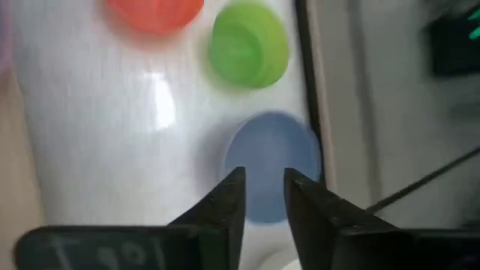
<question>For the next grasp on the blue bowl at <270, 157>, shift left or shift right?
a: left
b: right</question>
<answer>b</answer>
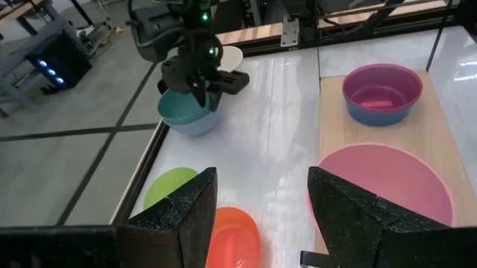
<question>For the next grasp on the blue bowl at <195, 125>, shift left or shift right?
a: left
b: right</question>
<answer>a</answer>
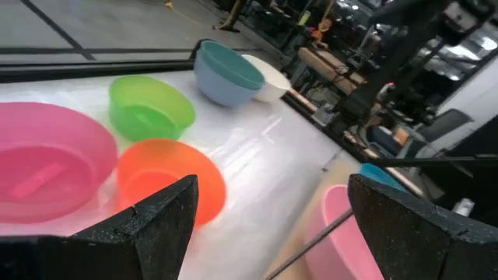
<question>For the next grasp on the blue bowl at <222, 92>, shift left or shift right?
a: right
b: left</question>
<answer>b</answer>
